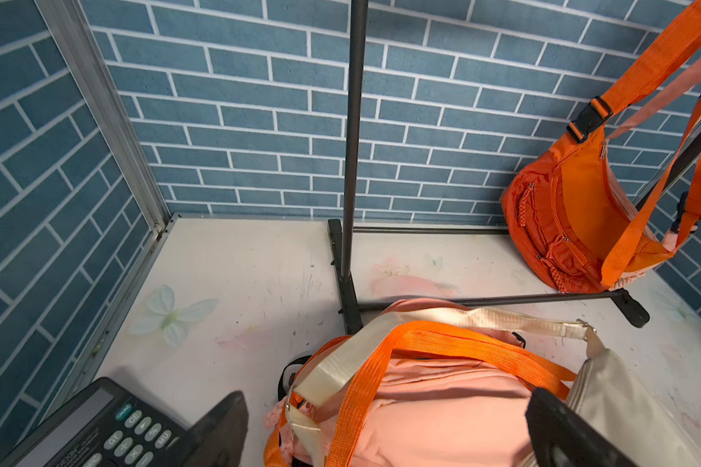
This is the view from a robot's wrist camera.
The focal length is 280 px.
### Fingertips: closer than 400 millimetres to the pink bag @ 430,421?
Yes.

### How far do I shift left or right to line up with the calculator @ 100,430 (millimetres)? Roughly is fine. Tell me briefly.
Close to 315 millimetres left.

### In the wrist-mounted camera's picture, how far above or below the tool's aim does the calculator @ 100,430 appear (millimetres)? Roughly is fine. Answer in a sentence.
Jog 234 millimetres down.

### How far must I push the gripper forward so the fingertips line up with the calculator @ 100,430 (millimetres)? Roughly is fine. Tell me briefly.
Around 123 millimetres forward.

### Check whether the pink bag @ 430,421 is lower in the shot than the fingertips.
Yes.

